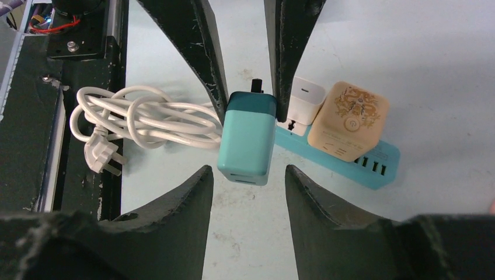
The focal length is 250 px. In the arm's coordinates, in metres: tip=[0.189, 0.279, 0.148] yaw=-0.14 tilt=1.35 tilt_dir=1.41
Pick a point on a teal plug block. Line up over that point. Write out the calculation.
Teal plug block: pixel (248, 135)
Going straight down, the gripper lands at: (248, 170)
Gap right in the picture ≈ -0.001 m
Gap up in the picture ≈ 0.009 m
Picture right, in the arm's axes = (cos(yaw), sin(yaw)) = (cos(-0.14), sin(-0.14)) = (0.990, -0.140)
Picture up, in the arm's axes = (-sin(yaw), cos(yaw)) = (0.140, 0.990)
Move = gap right × picture right + gap up × picture up = -0.001 × (0.990, -0.140) + 0.009 × (0.140, 0.990) = (0.000, 0.009) m
New position = tip + move = (0.189, 0.279) + (0.000, 0.009) = (0.189, 0.288) m
Distance to move = √(0.000² + 0.009²) = 0.009 m
Already lined up (within 0.02 m)? 0.009 < 0.02, so yes
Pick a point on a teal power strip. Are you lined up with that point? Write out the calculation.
Teal power strip: pixel (372, 170)
Going straight down, the gripper lands at: (248, 170)
Gap right in the picture ≈ 0.144 m
Gap up in the picture ≈ 0.043 m
Picture right, in the arm's axes = (cos(yaw), sin(yaw)) = (cos(-0.14), sin(-0.14)) = (0.990, -0.140)
Picture up, in the arm's axes = (-sin(yaw), cos(yaw)) = (0.140, 0.990)
Move = gap right × picture right + gap up × picture up = 0.144 × (0.990, -0.140) + 0.043 × (0.140, 0.990) = (0.149, 0.022) m
New position = tip + move = (0.189, 0.279) + (0.149, 0.022) = (0.338, 0.301) m
Distance to move = √(0.149² + 0.022²) = 0.151 m
Lined up (within 0.02 m)? 0.151 ≥ 0.02, so no
